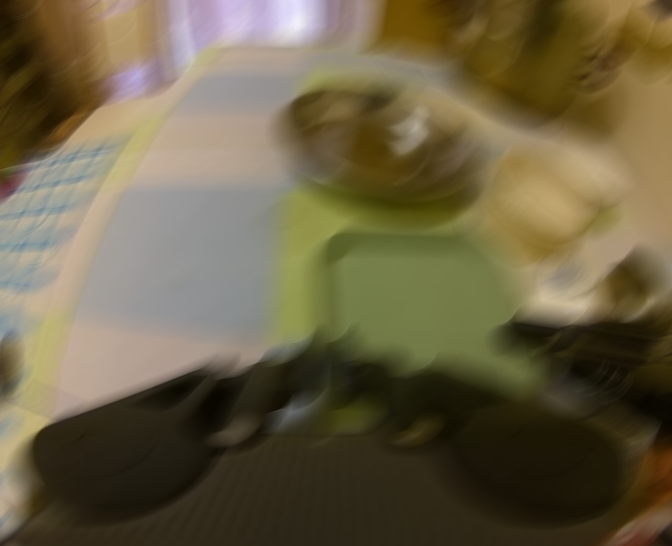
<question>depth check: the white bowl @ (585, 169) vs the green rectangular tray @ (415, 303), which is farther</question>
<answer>the white bowl</answer>
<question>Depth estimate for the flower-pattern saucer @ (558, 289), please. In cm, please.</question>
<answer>Roughly 24.0 centimeters from the viewpoint.</answer>
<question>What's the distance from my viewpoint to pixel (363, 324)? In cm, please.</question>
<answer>The depth is 18.5 centimeters.</answer>
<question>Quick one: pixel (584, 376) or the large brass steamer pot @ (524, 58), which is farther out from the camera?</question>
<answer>The large brass steamer pot @ (524, 58) is further away.</answer>
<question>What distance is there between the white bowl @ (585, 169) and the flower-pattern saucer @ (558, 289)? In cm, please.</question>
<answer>Looks like 22.6 centimeters.</answer>
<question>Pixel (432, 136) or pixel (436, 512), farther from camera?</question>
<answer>Pixel (432, 136) is further.</answer>
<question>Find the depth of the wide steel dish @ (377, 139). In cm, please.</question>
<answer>I'd estimate 33.8 centimeters.</answer>
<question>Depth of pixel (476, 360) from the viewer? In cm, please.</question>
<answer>Roughly 17.6 centimeters.</answer>
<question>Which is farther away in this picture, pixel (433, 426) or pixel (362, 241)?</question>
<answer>Pixel (362, 241) sits farther back.</answer>
